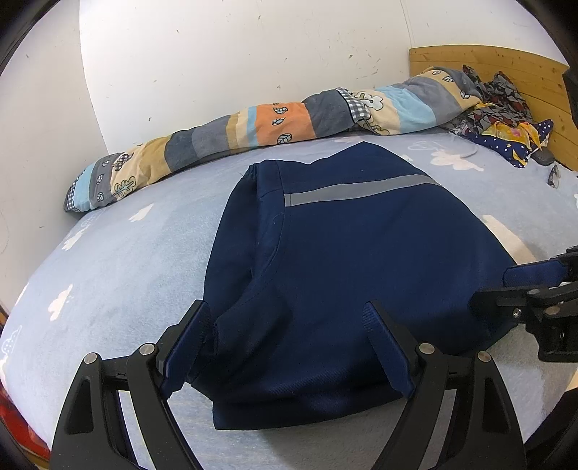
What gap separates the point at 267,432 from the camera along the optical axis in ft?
0.339

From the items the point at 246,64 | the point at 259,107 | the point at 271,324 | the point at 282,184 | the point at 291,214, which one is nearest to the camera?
the point at 271,324

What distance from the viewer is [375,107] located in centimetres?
55.7

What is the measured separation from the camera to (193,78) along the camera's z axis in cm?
85.7

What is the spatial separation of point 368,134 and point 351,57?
2.441ft

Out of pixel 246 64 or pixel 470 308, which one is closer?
pixel 470 308

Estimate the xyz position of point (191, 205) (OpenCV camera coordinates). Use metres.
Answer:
(-0.191, -0.073, 0.408)

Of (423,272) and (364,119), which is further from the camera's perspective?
(364,119)

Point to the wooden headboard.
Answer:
(506,65)

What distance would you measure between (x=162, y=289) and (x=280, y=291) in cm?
16.5

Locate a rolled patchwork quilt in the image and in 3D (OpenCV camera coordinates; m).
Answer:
(274, 123), at (-0.039, -0.353, 0.597)

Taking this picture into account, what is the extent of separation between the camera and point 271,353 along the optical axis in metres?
0.118

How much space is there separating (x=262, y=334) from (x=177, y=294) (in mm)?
146

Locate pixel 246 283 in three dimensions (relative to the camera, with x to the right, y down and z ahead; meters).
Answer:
(-0.032, 0.032, 0.168)

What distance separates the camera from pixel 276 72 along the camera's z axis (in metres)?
0.913

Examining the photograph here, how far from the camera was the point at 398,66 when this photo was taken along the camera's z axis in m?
0.903

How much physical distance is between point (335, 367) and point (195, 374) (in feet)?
0.249

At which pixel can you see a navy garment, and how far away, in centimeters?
[354,260], 16.0 centimeters

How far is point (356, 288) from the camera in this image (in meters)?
0.141

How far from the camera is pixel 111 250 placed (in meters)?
0.351
